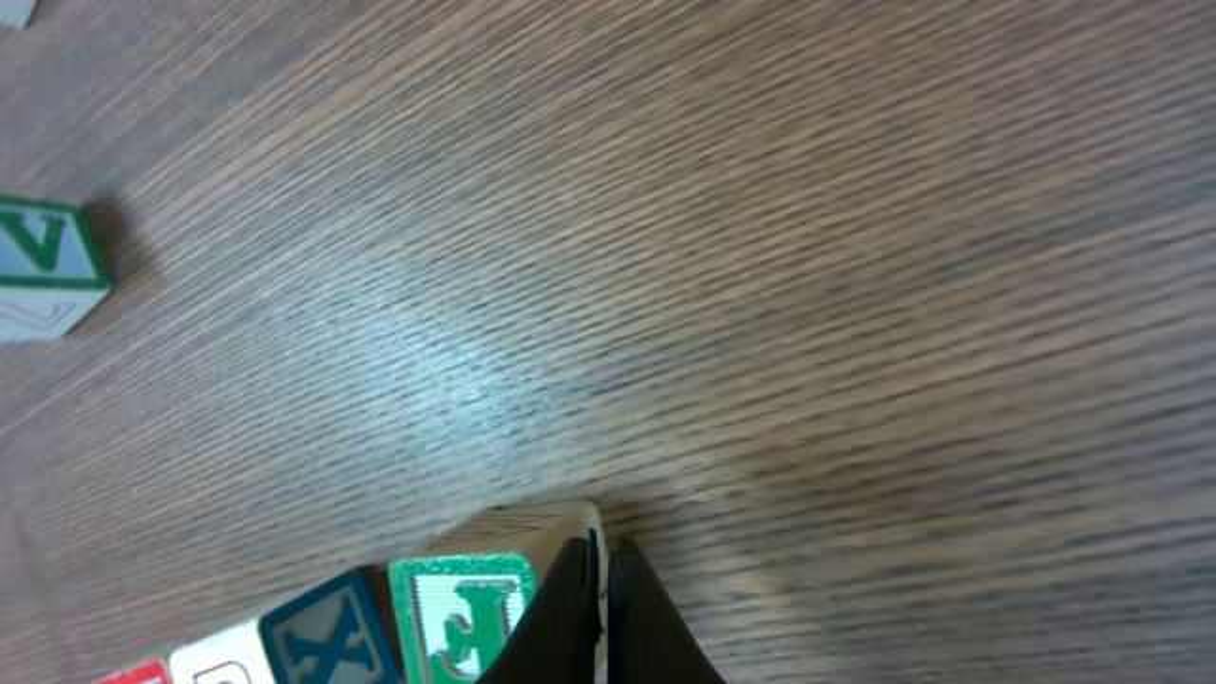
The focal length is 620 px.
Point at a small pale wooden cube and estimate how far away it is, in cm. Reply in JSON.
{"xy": [52, 274], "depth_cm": 16.5}
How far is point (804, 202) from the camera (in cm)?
11.0
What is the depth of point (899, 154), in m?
0.10
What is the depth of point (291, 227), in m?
0.15
